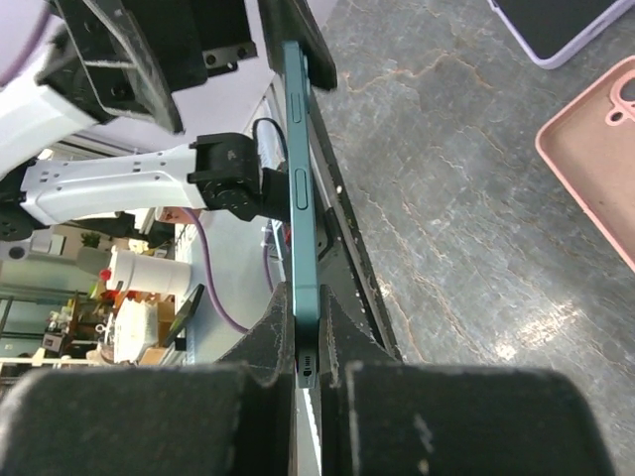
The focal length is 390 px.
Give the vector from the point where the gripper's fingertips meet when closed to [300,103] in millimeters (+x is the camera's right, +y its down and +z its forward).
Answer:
(-4, -74, 4)

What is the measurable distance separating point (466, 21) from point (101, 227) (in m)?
1.585

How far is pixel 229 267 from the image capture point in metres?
0.708

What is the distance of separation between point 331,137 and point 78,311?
4784 mm

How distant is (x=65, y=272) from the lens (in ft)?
14.659

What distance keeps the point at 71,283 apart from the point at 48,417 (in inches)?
208.61

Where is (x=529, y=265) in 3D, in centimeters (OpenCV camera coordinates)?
(14.6, 1.8, 26.4)

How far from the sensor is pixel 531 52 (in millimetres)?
281

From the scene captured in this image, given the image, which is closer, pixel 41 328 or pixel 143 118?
pixel 143 118

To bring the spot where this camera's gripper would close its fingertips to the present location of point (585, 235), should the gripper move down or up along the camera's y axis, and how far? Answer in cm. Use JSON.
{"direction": "up", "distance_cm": 2.3}

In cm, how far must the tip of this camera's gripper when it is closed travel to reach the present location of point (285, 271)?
38.8

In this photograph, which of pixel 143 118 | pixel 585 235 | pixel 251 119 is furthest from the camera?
pixel 251 119

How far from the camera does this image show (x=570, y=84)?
0.265 metres

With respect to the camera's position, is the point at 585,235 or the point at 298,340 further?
the point at 585,235

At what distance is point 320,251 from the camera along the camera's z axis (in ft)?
1.508

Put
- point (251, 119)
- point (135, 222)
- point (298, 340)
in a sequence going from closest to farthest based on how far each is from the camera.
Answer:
point (298, 340) → point (251, 119) → point (135, 222)

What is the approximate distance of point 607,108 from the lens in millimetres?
242

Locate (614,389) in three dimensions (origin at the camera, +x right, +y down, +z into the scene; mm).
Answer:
(165, 83, 211)

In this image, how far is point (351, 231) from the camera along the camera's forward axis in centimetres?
43.6

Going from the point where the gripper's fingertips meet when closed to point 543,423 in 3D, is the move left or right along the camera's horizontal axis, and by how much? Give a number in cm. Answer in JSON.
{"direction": "right", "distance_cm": 2.1}

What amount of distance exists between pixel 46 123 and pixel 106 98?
17.8 centimetres

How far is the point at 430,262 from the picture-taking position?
33.5 cm

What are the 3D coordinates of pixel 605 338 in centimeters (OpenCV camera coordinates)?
(16.6, 5.7, 21.9)

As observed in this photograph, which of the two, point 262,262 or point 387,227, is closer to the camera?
point 387,227

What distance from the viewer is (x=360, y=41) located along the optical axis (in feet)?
1.636

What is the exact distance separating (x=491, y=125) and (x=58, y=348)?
16.358ft

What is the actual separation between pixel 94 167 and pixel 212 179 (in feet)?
0.444
